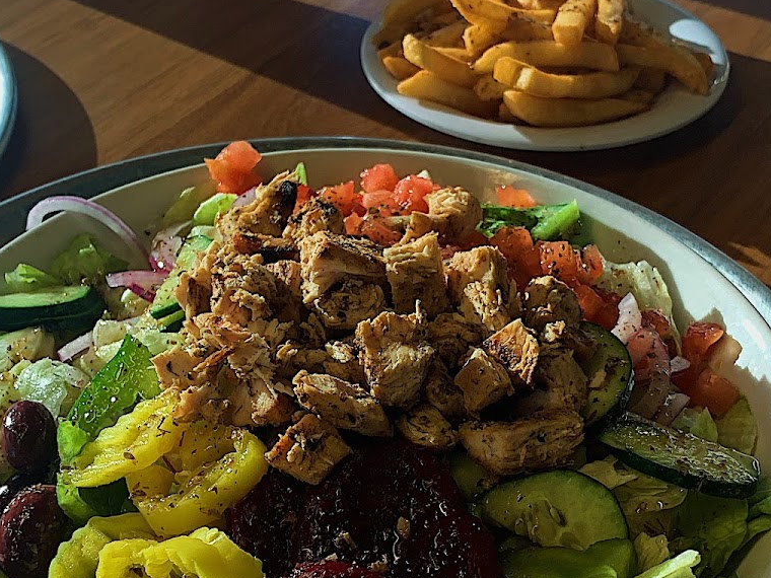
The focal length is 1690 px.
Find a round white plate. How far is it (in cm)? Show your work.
Pixel: (591, 134)
Edge pixels: (391, 105), (726, 72)
Apparent span = √((726 - 391)² + (105 - 72)²) = 337 px
Physical span ≈ 14.4 cm
Distance = focal length × physical span / apparent span = 1690 × 14.4 / 337 = 72.2 cm
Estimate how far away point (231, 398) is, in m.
0.501
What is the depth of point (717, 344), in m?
0.549
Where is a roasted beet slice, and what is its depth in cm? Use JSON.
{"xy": [423, 568], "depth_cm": 46.1}
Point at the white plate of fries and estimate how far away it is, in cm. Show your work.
Pixel: (542, 53)
Edge pixels: (362, 42), (727, 67)
Apparent span = √((727 - 362)² + (67 - 42)²) = 366 px
Physical span ≈ 15.7 cm
Distance = focal length × physical span / apparent span = 1690 × 15.7 / 366 = 72.5 cm
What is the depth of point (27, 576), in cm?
48.9
